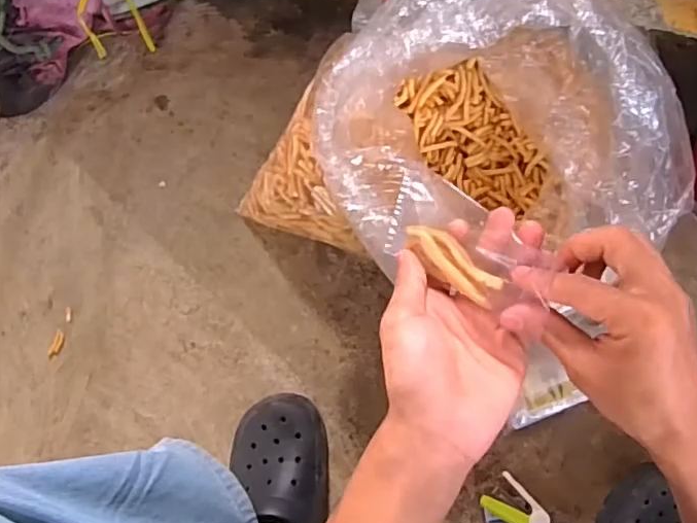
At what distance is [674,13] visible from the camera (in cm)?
64.4

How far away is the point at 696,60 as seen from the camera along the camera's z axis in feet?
2.669

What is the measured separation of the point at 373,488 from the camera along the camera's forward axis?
0.328 m

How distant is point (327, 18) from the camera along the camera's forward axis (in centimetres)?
98.1

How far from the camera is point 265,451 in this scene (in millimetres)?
683

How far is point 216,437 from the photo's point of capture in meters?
0.757

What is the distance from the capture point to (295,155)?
72.7cm

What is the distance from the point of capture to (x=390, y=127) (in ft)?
1.956

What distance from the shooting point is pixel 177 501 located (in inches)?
19.63

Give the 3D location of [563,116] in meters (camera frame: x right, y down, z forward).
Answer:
(0.218, -0.150, 0.609)

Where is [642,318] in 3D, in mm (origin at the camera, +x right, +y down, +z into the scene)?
(146, 28, 290)

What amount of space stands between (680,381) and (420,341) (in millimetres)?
144

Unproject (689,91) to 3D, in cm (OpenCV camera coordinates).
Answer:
(50.8, -26.0, 82.6)
